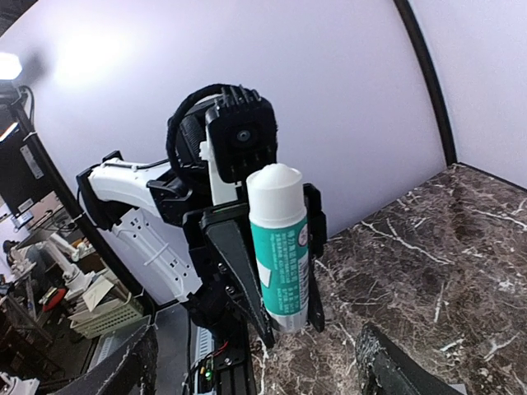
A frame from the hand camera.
Operator: Which direction along each gripper axis, and how far, to get the fingertips on the green-and-white glue stick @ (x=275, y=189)? A rough figure will do. Reply in plain English.
Robot: To get to the green-and-white glue stick: 6 mm right, 47 mm up and 30 mm forward.
